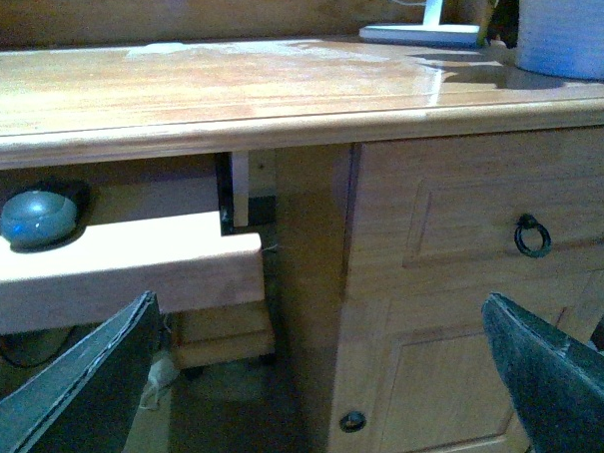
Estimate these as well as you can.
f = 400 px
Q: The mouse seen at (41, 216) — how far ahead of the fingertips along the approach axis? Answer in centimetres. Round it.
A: 18 centimetres.
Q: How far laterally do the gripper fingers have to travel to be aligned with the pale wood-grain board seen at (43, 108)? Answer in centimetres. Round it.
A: Left: 22 centimetres.
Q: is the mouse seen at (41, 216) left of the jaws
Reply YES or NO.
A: YES.
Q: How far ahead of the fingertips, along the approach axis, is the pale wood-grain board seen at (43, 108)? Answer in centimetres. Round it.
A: 26 centimetres.
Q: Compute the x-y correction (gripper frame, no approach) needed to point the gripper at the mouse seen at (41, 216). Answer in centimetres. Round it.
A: Left: 19 centimetres / down: 8 centimetres.
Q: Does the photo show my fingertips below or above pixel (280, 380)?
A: Above.
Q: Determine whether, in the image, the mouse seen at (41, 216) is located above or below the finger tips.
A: Above.
